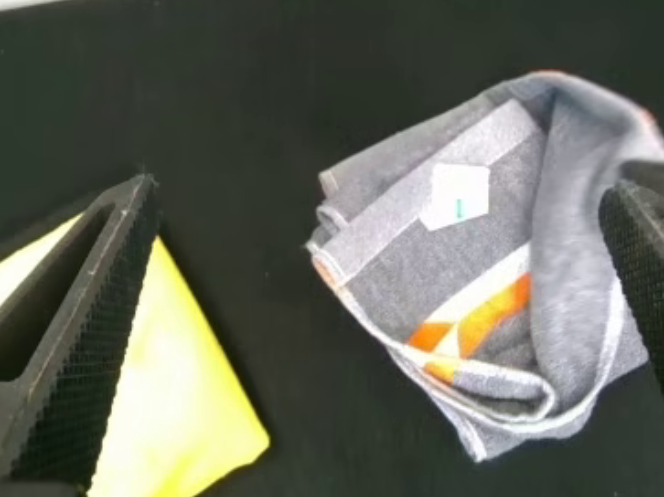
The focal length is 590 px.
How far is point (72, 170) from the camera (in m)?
0.35
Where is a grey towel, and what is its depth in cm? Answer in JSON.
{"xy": [456, 247], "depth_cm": 32.5}
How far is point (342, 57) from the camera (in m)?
0.40
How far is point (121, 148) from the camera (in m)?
0.36
